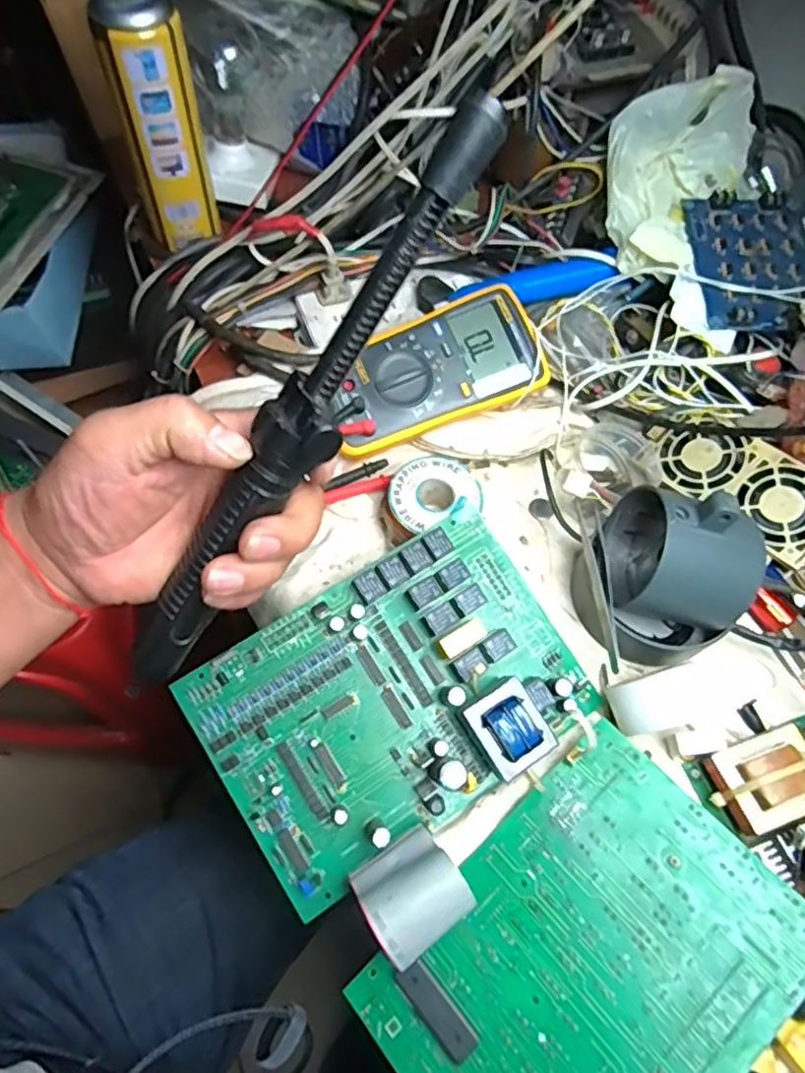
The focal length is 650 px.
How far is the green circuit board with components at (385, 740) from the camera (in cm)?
40.2
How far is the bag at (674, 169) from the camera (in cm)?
56.3
